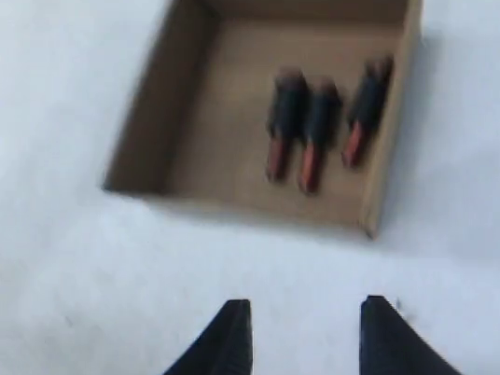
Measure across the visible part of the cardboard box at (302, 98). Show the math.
Real size ≈ 17.9 cm
Opposite edges: (147, 66), (397, 118)
Apparent size = √((397 − 147)² + (118 − 66)²) = 255 px
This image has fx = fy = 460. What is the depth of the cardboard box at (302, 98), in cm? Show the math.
Depth = focal length × real size ÷ apparent size = 460 × 17.9 ÷ 255 = 32.3 cm
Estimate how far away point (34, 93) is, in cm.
39.1
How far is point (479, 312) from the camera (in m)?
0.258
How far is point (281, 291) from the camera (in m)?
0.287
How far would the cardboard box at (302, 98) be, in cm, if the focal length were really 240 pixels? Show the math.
Depth = focal length × real size ÷ apparent size = 240 × 17.9 ÷ 255 = 16.8 cm
